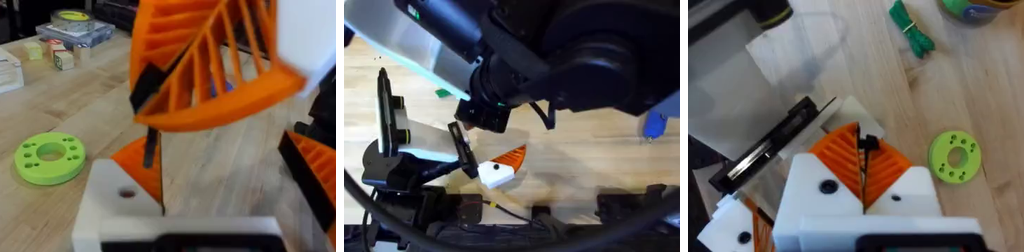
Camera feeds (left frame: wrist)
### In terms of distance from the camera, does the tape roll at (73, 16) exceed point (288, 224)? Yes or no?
yes

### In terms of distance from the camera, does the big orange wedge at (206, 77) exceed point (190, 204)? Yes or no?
no

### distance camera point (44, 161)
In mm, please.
approximately 348 mm

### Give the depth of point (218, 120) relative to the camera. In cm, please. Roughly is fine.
approximately 11 cm

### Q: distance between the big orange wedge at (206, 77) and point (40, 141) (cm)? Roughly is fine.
approximately 32 cm

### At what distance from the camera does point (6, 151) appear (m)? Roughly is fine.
approximately 0.35 m

